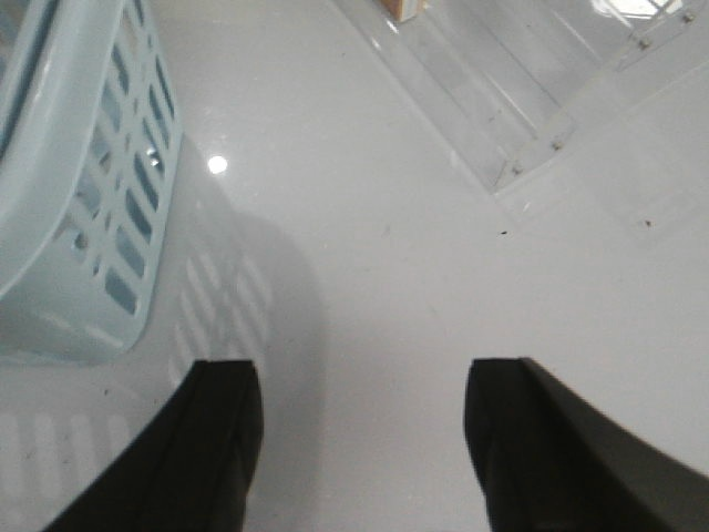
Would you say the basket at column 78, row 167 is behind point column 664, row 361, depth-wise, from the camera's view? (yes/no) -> no
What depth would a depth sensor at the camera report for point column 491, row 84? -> 373 millimeters
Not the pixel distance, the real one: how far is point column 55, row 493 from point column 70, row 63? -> 227 millimeters
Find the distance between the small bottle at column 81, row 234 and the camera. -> not in this picture
